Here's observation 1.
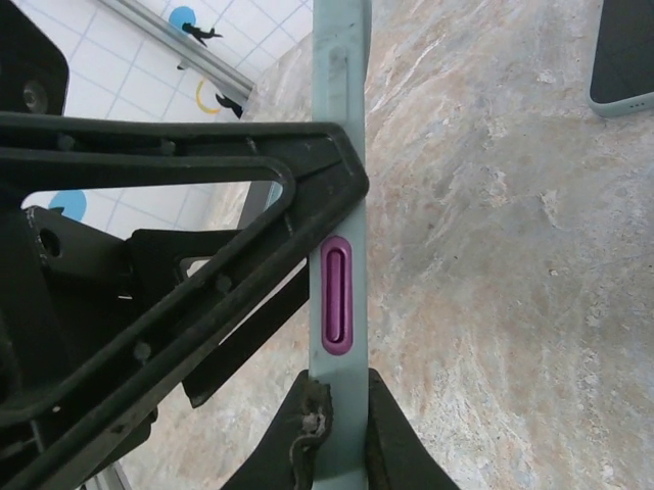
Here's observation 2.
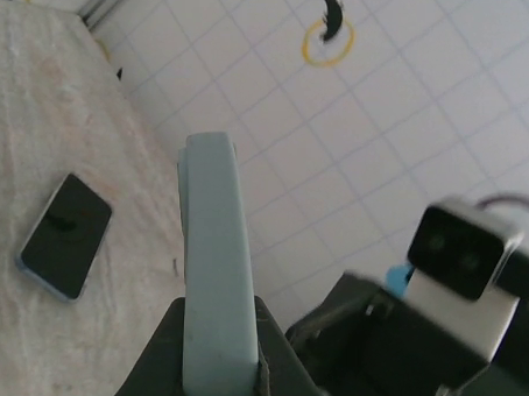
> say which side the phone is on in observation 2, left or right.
left
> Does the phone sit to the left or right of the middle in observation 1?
right
